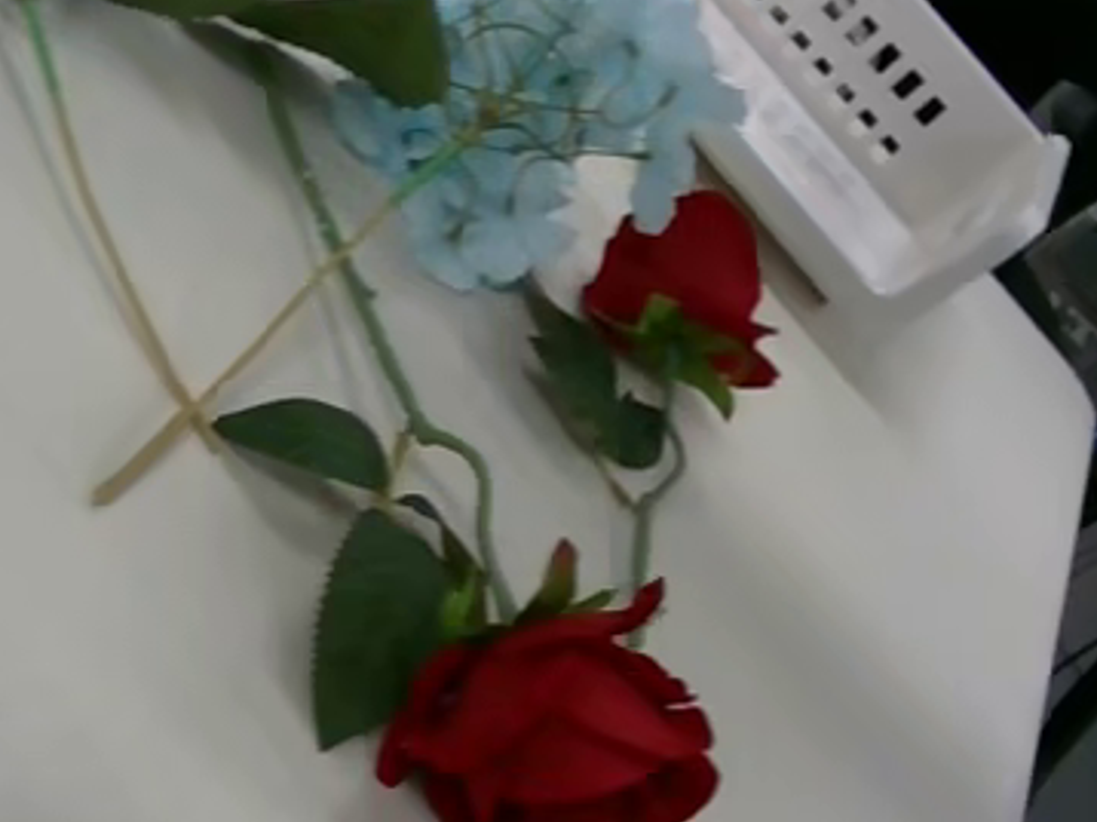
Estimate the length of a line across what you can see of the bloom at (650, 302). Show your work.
Real size ≈ 7.3 cm
Endpoints: (588, 315), (759, 282)
Size in pixels = √((759 - 588)² + (315 - 282)²) = 174 px
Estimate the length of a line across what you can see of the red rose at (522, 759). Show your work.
Real size ≈ 7.7 cm
Endpoints: (423, 793), (690, 702)
Size in pixels = √((690 - 423)² + (793 - 702)²) = 282 px
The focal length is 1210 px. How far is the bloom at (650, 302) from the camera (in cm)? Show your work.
Distance = focal length × real size / size in pixels = 1210 × 7.3 / 174 = 50.8 cm
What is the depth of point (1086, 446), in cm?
89.2
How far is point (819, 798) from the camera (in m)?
0.45
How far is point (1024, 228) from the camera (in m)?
0.65
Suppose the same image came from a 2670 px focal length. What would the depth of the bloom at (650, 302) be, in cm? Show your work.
Distance = focal length × real size / size in pixels = 2670 × 7.3 / 174 = 112.0 cm
